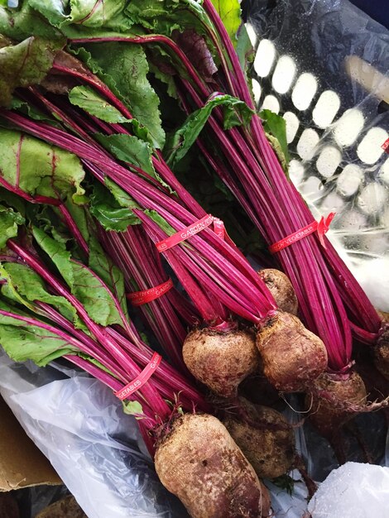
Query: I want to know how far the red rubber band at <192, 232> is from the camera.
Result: 73.0 cm.
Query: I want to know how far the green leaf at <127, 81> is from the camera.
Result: 74.1 cm.
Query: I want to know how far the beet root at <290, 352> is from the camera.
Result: 72.5 cm.
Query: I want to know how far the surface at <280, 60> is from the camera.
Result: 94.2 cm.
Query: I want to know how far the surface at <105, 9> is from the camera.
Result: 69.8 cm.
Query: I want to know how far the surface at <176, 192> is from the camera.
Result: 75.2 cm.
